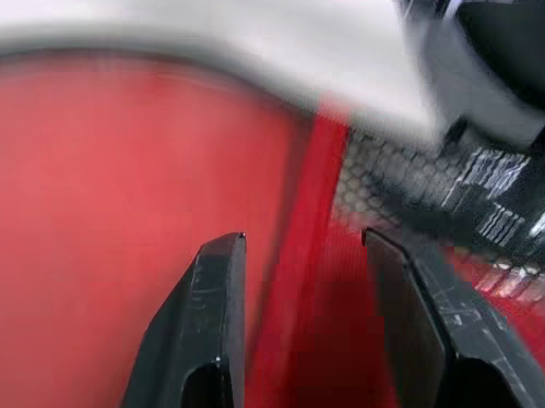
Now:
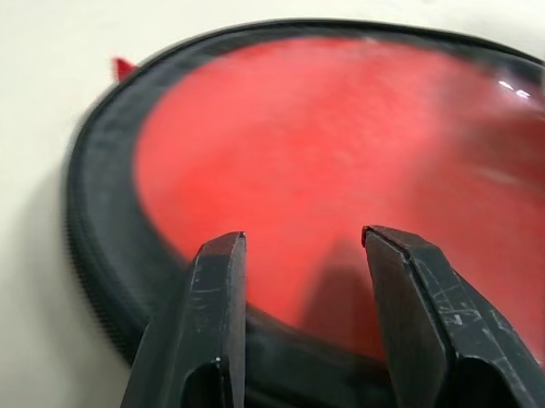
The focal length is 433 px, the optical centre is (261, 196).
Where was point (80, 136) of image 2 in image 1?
out of view
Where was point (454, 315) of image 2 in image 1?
on the gripper
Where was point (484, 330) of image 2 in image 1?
on the gripper
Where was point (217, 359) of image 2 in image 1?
on the gripper
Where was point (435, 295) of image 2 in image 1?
on the gripper
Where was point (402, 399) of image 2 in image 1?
on the gripper
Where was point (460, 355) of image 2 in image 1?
on the gripper
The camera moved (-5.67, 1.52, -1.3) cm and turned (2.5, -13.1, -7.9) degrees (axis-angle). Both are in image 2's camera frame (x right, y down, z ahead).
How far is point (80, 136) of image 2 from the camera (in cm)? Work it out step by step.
Same point in image 1: out of view, so can't triangulate
Estimated depth ≈ 12.9 cm
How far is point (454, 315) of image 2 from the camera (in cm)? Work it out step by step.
Same point in image 1: it moves with the camera, so can't triangulate
Estimated depth ≈ 6.4 cm
